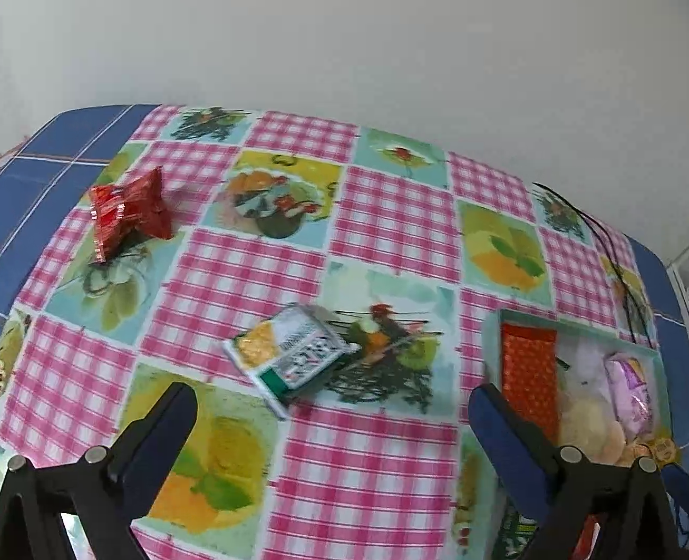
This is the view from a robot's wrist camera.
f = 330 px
Between the surface at (454, 208) and the red wrapper at (129, 213), the one that lies farther from the camera is the surface at (454, 208).
Measured point to point, the tablecloth at (364, 485) and the green-and-white packet at (293, 356) are 9.9 cm apart.
Measured from the camera, the surface at (111, 152) is 31.4 cm away.
The 3D distance between the surface at (407, 293) and the red wrapper at (129, 213) comes to 24.3 cm.
